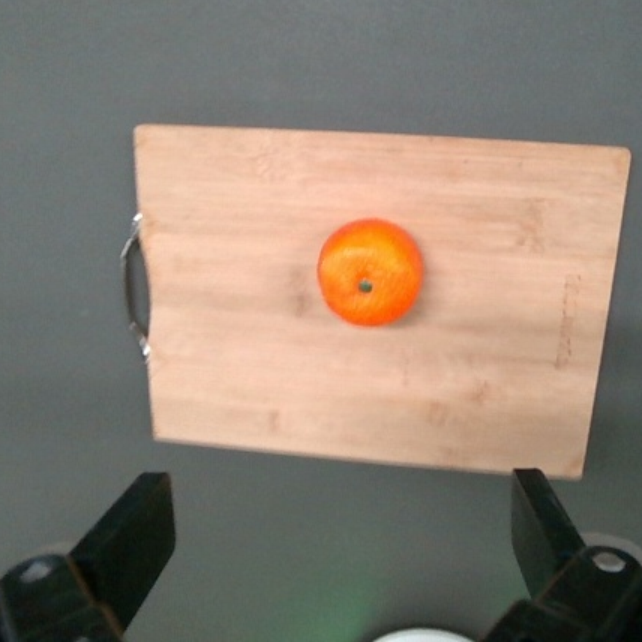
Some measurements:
Is the wooden board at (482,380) at a distance of less than 480mm from the tips of the gripper fingers?
yep

How far back from the lens is the orange?
roughly 348mm

Estimate the left/right move needed to align the gripper with the orange.
right: 4mm

